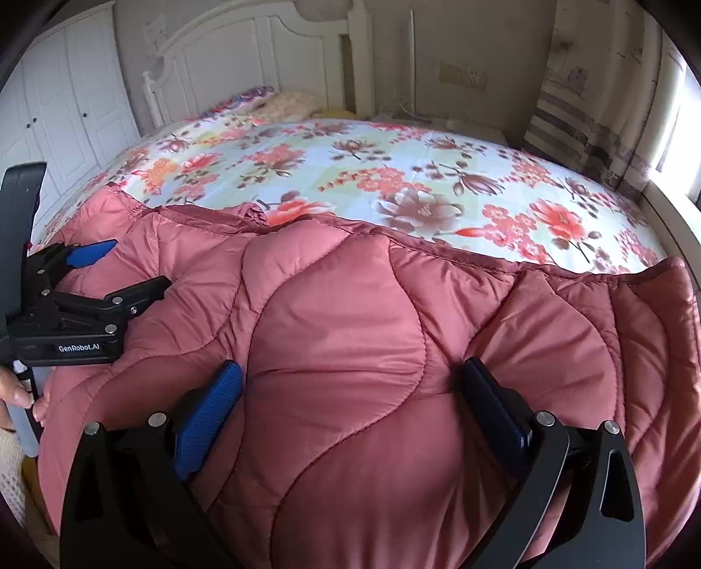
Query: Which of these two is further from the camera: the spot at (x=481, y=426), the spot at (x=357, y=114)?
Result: As for the spot at (x=481, y=426) and the spot at (x=357, y=114), the farther away is the spot at (x=357, y=114).
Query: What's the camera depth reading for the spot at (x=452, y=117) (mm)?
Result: The range from the camera to the spot at (x=452, y=117) is 876 mm.
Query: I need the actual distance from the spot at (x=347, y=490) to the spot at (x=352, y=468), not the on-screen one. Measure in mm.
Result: From the spot at (x=347, y=490) to the spot at (x=352, y=468) it is 9 mm.
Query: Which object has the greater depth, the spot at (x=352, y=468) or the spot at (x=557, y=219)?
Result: Seen from the camera, of the spot at (x=352, y=468) and the spot at (x=557, y=219) the further one is the spot at (x=557, y=219).
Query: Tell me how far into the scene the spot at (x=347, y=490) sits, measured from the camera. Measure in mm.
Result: From the viewpoint of this photo, the spot at (x=347, y=490) is 72 mm away.
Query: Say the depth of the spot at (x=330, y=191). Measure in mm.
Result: Seen from the camera, the spot at (x=330, y=191) lies at a depth of 269 mm.
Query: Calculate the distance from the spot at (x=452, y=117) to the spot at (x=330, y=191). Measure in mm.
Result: The actual distance between the spot at (x=452, y=117) and the spot at (x=330, y=191) is close to 944 mm.
